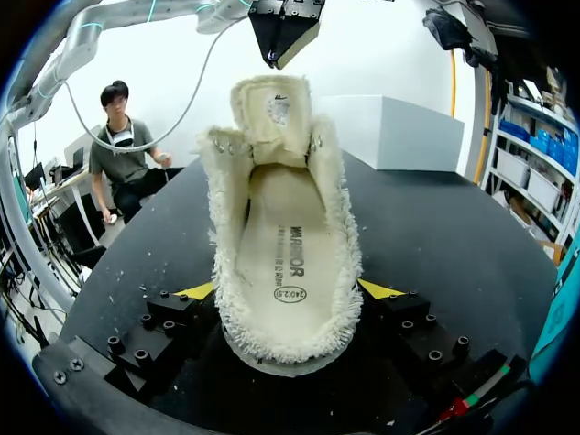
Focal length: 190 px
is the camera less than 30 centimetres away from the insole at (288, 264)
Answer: Yes.
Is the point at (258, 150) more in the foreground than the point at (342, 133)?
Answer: Yes.
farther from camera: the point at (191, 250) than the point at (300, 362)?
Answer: Yes.
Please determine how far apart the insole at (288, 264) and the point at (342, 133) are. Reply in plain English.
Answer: Looks like 43.5 centimetres.
